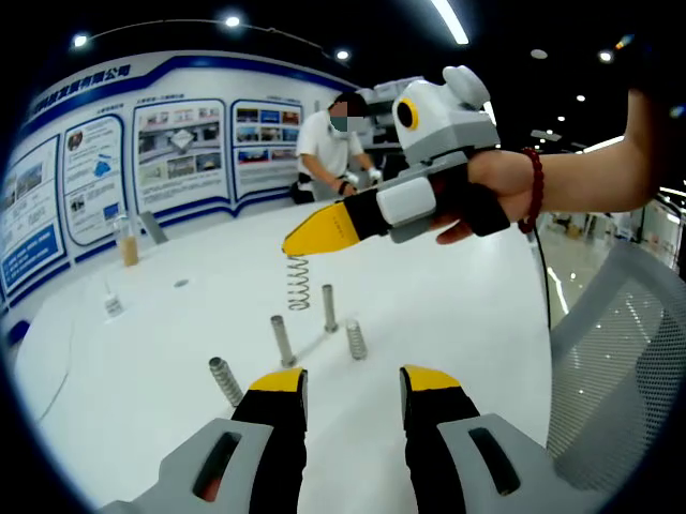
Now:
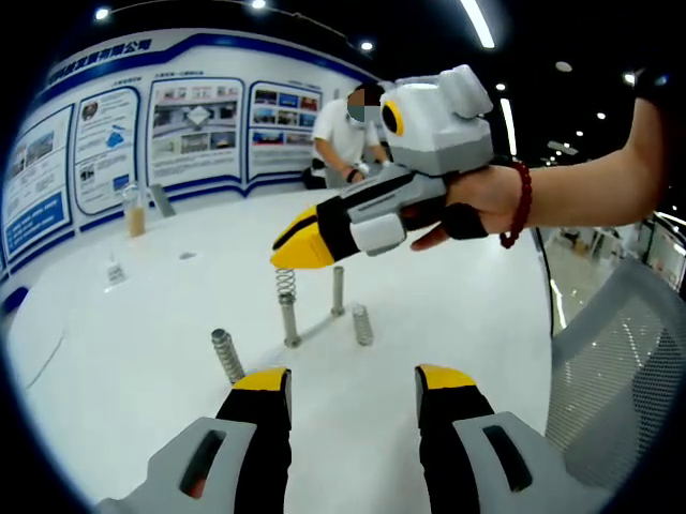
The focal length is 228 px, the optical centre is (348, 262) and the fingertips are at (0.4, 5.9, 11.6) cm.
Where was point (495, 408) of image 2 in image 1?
[480, 410]
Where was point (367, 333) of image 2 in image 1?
[361, 347]
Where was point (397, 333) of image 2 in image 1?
[391, 344]
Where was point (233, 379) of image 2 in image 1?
[234, 403]
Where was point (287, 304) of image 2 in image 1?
[279, 326]
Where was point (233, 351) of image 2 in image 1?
[231, 377]
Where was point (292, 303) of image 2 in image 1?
[283, 325]
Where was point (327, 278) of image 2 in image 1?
[317, 296]
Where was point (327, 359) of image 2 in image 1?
[324, 375]
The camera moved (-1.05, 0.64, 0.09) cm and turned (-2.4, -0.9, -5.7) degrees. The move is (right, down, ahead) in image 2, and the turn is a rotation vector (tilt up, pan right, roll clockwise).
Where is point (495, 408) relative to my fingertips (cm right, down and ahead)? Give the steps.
Same point in image 1: (480, 410)
Lens distortion: too large to triangulate
Estimated depth ≈ 13.5 cm
Right of the camera ≈ 12.7 cm
Down from the camera ≈ 12.6 cm
From the fingertips = (right, down, depth) - fingertips = (12.7, 12.6, 13.5) - (0.4, 5.9, 11.6) = (12.3, 6.7, 1.9) cm
Between the fingers? no
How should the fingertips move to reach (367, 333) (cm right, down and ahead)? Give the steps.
Same point in image 1: (361, 347)
Lens distortion: small
With the camera's turn undone = (361, 347) rotated by (2.4, 0.9, 5.7) degrees = (356, 337)
Disparity in x = 356 - 367 = -11 px
Pixels from centre = 356 - 348 = 8 px
Depth = (focal length * move right - pixels from centre * move ahead) / disparity = (228 * (-1.05) - 8 * 0.09) / (-11) = (-239.4 - 0.72) / (-11) = -240.12 / (-11) = 21.8 cm
Right of the camera ≈ 1.9 cm
Down from the camera ≈ 7.0 cm
From the fingertips = (right, down, depth) - fingertips = (1.9, 7.0, 21.8) - (0.4, 5.9, 11.6) = (1.5, 1.1, 10.2) cm
Between the fingers? no
